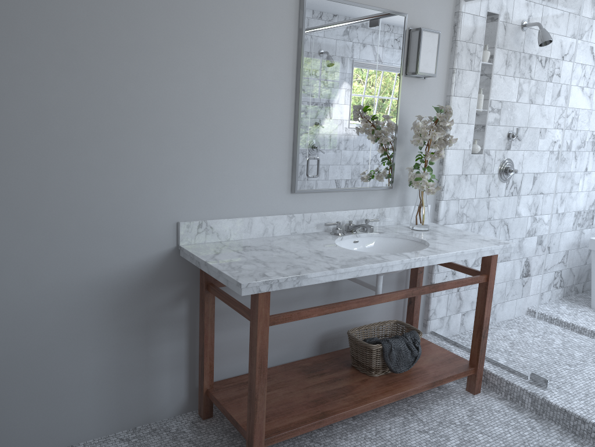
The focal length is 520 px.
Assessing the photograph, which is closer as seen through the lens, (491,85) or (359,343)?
(359,343)

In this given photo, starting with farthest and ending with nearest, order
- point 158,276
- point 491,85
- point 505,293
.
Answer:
point 491,85 → point 505,293 → point 158,276

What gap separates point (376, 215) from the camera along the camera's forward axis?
3024 millimetres

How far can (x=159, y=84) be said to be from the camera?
2.21 metres

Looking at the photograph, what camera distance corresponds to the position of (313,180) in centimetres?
272

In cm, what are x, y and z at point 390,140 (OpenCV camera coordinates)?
(53, -48, 296)

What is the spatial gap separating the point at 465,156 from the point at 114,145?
4.63 metres

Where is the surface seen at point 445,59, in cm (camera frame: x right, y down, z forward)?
(90, -99, 312)

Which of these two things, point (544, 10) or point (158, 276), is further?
point (544, 10)

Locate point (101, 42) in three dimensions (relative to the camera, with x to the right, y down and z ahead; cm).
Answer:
(-78, -72, 205)

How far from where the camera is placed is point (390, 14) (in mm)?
2790

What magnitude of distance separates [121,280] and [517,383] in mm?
2159

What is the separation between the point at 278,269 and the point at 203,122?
31.0 inches

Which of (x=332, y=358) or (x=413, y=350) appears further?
(x=332, y=358)

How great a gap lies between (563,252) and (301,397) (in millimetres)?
4241

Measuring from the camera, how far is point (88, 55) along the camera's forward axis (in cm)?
204

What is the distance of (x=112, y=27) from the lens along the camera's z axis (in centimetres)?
206

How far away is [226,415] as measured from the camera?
2343mm

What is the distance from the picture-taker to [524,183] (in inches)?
221

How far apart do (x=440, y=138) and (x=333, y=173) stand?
61 centimetres

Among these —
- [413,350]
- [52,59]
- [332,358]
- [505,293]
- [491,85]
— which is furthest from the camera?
[491,85]

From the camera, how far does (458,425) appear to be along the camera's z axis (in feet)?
8.52

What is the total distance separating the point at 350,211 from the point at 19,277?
167cm
